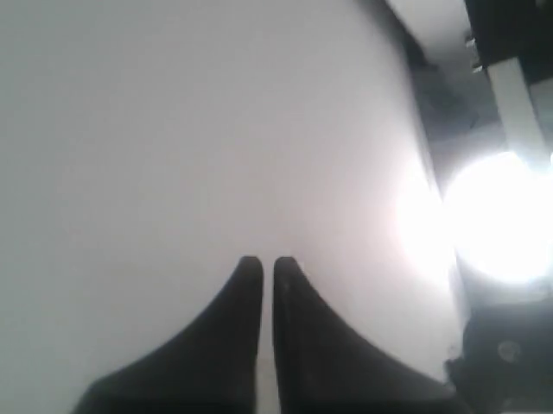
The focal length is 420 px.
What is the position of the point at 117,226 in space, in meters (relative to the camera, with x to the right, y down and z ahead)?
(-0.274, 0.067, 0.747)

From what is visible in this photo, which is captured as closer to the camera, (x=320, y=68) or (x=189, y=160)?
(x=189, y=160)

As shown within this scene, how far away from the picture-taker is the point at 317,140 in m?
1.44

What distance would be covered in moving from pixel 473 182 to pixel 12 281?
8.776 ft

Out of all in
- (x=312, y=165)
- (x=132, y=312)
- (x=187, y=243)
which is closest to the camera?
(x=132, y=312)

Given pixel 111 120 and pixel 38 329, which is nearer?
pixel 38 329

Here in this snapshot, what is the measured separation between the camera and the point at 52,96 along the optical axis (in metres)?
0.68

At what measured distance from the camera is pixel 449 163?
9.287ft

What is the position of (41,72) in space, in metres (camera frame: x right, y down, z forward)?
(-0.363, -0.180, 0.670)

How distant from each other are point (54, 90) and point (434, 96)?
8.745 feet

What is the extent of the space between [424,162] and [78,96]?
216.6 centimetres

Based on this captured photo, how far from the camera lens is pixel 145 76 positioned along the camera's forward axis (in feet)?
2.77

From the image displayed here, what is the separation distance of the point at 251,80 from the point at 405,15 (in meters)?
1.64

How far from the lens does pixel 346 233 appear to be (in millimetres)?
1515

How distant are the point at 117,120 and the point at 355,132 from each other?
1133mm

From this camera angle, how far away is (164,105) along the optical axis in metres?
0.87

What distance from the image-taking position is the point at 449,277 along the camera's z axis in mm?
2494

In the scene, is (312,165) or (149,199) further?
(312,165)

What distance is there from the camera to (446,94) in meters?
2.83

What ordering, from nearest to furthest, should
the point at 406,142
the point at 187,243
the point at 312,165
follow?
the point at 187,243 < the point at 312,165 < the point at 406,142

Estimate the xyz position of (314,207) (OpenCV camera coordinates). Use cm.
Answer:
(12.4, 6.2, 134.8)

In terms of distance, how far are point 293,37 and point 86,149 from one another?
35.09 inches

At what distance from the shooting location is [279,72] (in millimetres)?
1289
